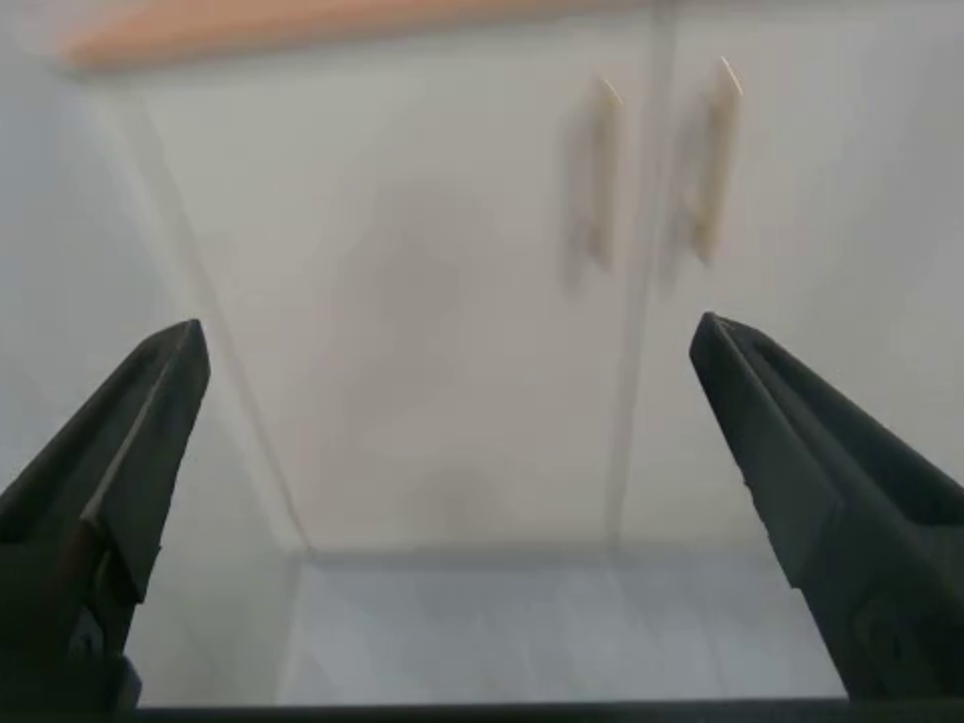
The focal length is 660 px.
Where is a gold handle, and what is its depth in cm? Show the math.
Position in the image: (726, 93)
Endpoints: (701, 257), (732, 68)
Apparent span = sqrt((732 - 701)^2 + (257 - 68)^2) = 192 px
True span ≈ 15.0 cm
Distance from the camera = focal length * true span / apparent span = 660 * 15.0 / 192 = 51.6 cm
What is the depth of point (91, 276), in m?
0.537
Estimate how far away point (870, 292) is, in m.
0.572
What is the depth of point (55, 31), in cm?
47.3
